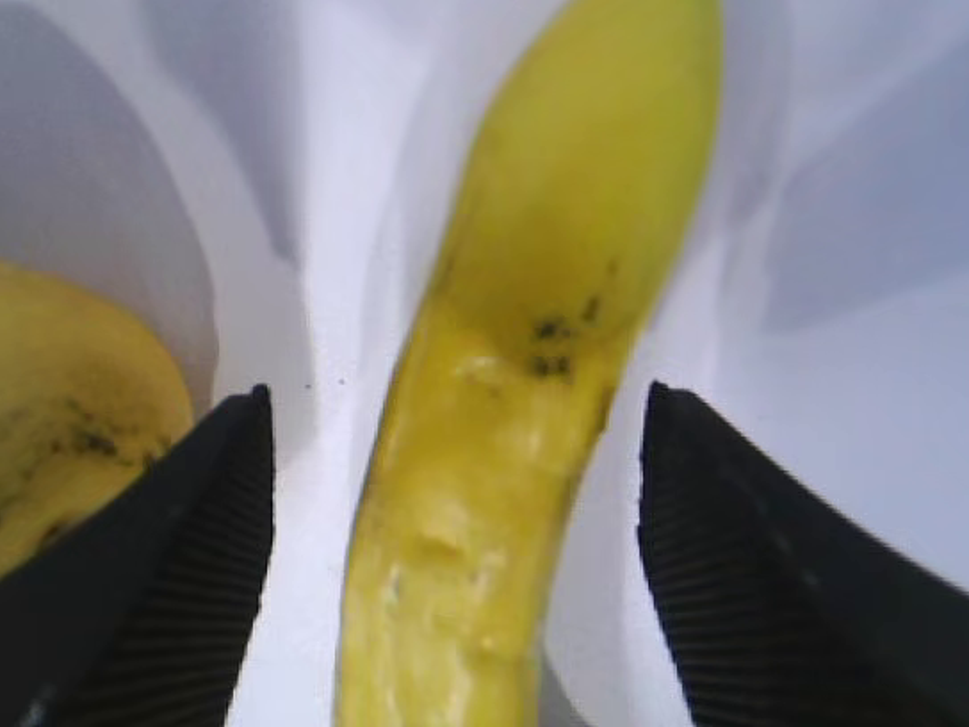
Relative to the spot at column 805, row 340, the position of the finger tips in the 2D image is lower.
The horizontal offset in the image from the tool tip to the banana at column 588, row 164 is 19 millimetres right.
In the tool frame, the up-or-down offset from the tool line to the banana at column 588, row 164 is 37 millimetres up.
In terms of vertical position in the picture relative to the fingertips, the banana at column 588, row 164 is further up.
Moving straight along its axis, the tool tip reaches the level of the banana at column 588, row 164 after 13 millimetres.
